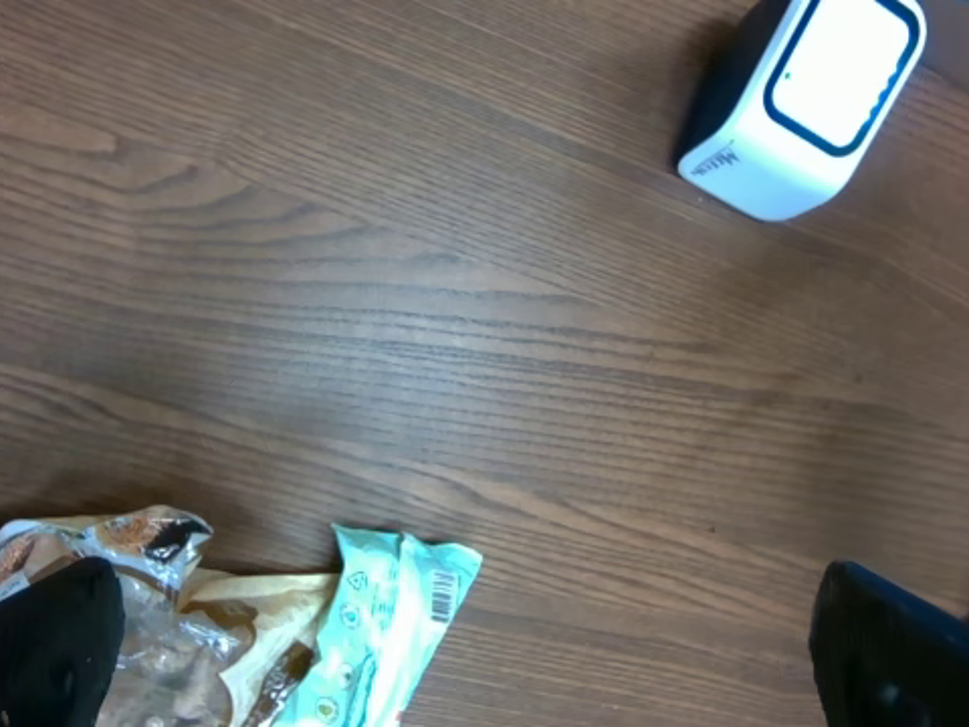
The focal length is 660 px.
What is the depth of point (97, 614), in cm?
8.3
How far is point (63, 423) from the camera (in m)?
0.320
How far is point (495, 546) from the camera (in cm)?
38.4
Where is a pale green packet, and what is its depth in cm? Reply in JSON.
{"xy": [408, 578], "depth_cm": 32.7}
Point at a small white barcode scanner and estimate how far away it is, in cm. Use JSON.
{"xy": [808, 73], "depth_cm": 36.4}
